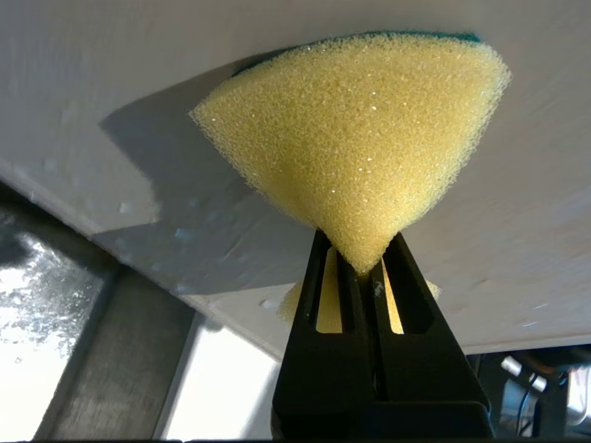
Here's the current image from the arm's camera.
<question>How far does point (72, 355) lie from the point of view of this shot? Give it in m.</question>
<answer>The camera is 0.405 m from point (72, 355).</answer>
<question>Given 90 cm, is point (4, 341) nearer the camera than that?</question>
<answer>Yep.</answer>
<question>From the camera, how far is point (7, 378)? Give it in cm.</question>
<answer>That's 38.6 cm.</answer>
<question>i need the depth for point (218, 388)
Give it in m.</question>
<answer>Looks like 0.306 m.</answer>
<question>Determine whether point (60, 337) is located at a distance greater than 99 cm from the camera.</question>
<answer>Nope.</answer>
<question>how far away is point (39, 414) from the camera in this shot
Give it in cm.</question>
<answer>I'd say 38.9 cm.</answer>
